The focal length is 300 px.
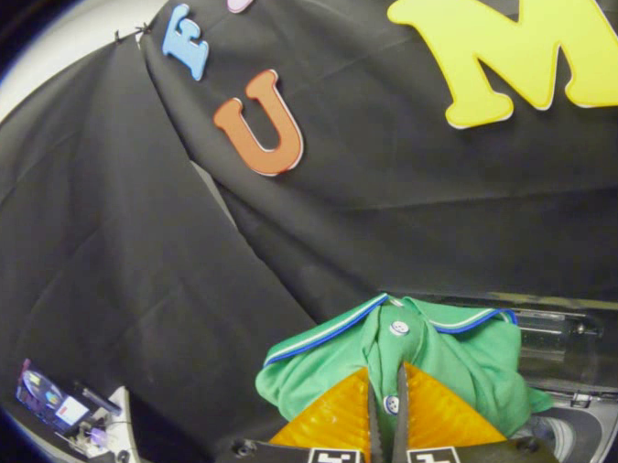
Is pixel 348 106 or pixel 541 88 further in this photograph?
pixel 348 106

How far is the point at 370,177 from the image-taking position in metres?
0.654

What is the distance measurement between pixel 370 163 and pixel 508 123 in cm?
31.3

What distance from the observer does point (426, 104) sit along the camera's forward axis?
1.521 ft

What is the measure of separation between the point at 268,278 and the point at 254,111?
0.622 meters

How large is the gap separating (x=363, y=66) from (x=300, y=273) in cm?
81.0

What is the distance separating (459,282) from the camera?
0.681 metres

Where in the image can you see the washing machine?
[585,376]

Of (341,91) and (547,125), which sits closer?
(547,125)

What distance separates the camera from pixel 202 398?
0.801 meters

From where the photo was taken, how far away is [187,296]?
0.845m

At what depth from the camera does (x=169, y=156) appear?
833mm

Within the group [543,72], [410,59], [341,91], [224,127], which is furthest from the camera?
[224,127]

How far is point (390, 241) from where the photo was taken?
0.736 metres

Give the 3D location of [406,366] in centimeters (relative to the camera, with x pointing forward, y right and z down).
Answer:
(12.0, 4.3, 7.3)

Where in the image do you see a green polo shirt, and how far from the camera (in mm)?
[439,358], 122 mm

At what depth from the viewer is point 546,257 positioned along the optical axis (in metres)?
0.485

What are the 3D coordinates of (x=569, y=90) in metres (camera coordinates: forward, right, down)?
(0.272, 0.377, -0.280)

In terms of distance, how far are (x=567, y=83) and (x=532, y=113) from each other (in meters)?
0.097
